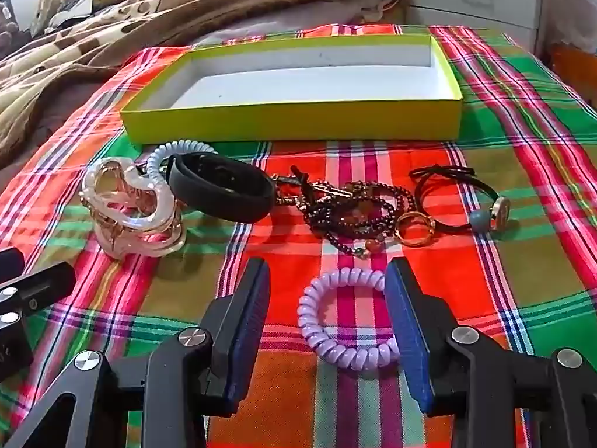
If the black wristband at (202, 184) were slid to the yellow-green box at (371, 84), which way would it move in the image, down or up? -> Up
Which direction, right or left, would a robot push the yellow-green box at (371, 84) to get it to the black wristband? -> Left
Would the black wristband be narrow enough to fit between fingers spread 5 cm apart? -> Nope
